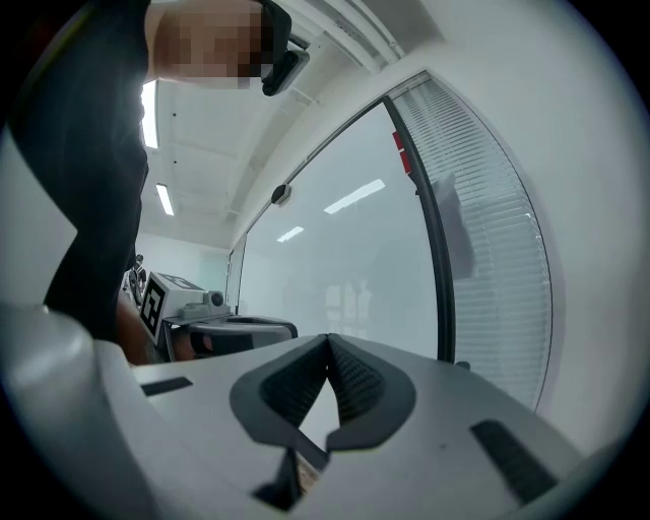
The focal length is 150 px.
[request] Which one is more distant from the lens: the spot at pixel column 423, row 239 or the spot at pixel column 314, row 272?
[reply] the spot at pixel column 314, row 272
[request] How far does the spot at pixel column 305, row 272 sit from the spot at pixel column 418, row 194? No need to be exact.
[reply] approximately 32 cm
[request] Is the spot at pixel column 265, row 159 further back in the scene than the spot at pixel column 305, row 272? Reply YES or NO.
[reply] YES
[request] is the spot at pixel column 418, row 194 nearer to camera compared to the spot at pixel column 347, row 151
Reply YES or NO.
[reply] YES
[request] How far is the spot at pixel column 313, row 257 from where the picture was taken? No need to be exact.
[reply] approximately 40 cm
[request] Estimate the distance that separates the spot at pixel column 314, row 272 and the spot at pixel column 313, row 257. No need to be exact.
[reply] approximately 4 cm
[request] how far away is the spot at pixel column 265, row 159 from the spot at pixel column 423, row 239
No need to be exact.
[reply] approximately 313 cm
